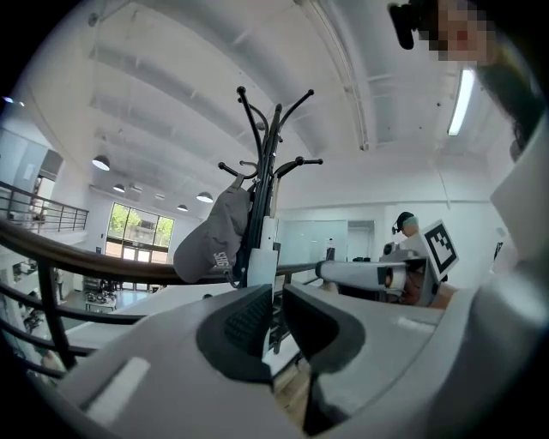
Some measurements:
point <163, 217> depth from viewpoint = 5.21 metres.
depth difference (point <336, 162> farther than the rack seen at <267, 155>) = 2.38 metres.
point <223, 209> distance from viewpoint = 0.27 metres.
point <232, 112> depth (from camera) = 2.19 metres.
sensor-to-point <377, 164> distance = 2.19 metres.
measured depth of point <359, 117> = 1.65 metres.
